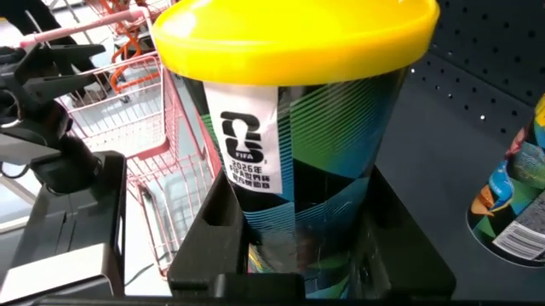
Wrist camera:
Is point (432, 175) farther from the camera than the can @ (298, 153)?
Yes.
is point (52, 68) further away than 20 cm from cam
Yes.
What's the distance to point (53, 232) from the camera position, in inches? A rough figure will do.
17 in.
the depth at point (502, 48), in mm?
273 mm.
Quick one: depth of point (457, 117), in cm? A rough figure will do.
35 cm.
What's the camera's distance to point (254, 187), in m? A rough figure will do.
0.07 m.
